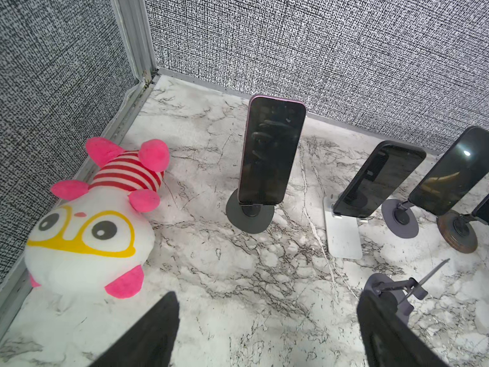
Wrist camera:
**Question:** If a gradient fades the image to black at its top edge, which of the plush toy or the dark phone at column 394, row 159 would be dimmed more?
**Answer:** The dark phone

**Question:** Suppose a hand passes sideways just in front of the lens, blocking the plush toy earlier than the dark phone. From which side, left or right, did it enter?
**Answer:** Left

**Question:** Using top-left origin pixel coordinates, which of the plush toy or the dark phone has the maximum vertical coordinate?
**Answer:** The plush toy

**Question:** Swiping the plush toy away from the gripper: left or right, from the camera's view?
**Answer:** Left

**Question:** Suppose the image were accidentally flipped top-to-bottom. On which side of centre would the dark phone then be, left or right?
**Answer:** Right

